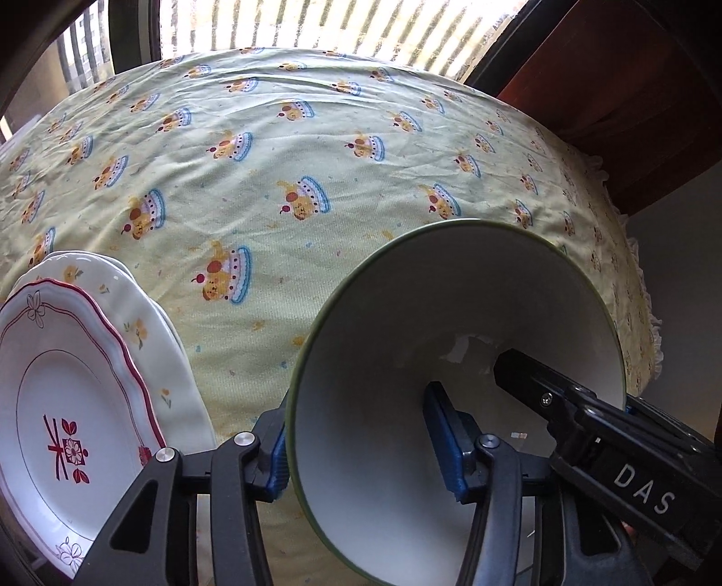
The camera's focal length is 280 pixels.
does the camera sit more than 40 cm from the spot at [201, 195]
Answer yes or no.
Answer: No
How far is the spot at [284, 167] from me, looking through this camera? No need to be exact. Tell me briefly.
Answer: I'd say 18 cm.
Camera-wise, the spot at [214, 470] or the spot at [521, 367], which is closer? Tell me briefly.
Answer: The spot at [214, 470] is closer.
Find the difference in distance from the camera, the spot at [296, 535] versus the spot at [188, 383]. No need to be exact. Tell me briefly.
Answer: The gap is 3 cm.
How far away does the spot at [524, 133] sit from the point where this was shot? No need to be exact. Tell me briefly.
Answer: It's about 35 cm away.
